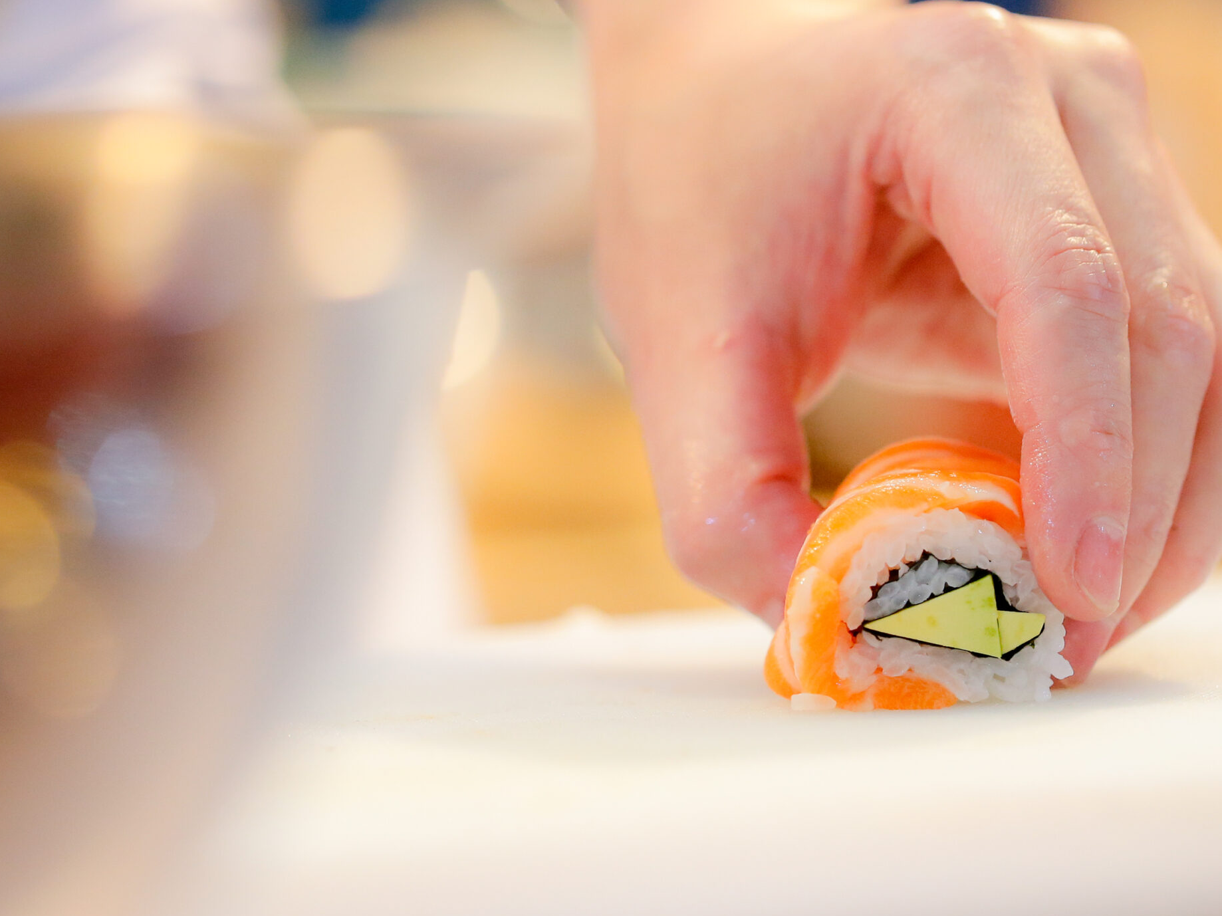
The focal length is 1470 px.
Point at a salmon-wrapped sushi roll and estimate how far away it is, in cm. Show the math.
Pixel: (919, 588)
Edge pixels: (796, 704), (1018, 496)
Size in the image = √((1018 - 796)² + (704 - 496)²) = 304 px
Physical size ≈ 4.5 cm
Depth = focal length · physical size / size in the image = 1470 · 4.5 / 304 = 21.8 cm
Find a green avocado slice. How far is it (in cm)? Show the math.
Pixel: (963, 623)
Edge pixels: (869, 623), (1042, 624)
Size in the image = √((1042 - 869)² + (624 - 623)²) = 173 px
Physical size ≈ 2.5 cm
Depth = focal length · physical size / size in the image = 1470 · 2.5 / 173 = 21.2 cm
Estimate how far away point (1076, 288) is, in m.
0.209
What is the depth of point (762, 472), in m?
0.235
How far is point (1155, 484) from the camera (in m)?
0.221
